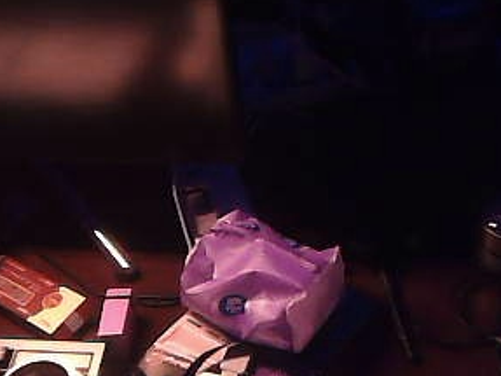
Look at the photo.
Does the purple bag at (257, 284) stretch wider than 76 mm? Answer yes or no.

yes

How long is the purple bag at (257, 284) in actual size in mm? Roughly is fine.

148 mm

